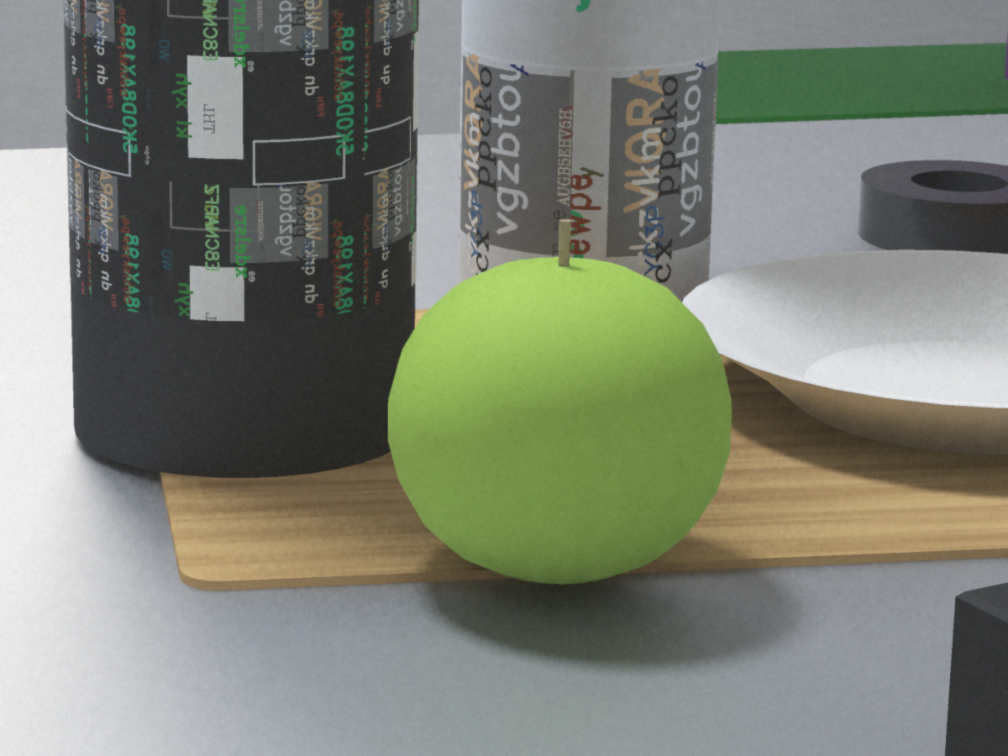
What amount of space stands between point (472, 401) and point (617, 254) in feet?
0.708

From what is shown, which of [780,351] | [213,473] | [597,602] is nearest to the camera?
[597,602]

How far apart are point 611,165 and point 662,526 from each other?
210 millimetres

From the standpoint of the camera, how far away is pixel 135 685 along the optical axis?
23.68 inches

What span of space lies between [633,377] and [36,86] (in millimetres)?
3739

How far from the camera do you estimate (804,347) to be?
82.0cm

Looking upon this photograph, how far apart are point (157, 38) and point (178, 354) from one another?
7.7 centimetres

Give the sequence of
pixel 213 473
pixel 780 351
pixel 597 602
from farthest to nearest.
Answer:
pixel 780 351, pixel 213 473, pixel 597 602

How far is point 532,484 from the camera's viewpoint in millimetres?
620

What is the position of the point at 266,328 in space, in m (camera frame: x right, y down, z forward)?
(-0.057, -0.012, 0.712)

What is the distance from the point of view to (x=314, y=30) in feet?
2.281

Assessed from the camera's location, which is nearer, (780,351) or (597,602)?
(597,602)

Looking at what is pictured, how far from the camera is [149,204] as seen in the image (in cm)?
70.7

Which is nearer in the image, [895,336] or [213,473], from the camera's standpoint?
[213,473]

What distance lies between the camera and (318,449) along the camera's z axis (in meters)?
0.726

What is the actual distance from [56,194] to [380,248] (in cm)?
32.1

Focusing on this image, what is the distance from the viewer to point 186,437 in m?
0.720

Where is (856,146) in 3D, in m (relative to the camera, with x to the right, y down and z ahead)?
(0.134, -0.088, 1.120)

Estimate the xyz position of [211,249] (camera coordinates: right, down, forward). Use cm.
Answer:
(-7.0, -3.1, 70.6)

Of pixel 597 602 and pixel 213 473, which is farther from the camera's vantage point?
pixel 213 473

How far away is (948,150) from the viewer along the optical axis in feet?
3.661

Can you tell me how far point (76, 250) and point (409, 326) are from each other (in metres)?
0.086

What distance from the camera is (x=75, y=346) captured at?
2.439 ft
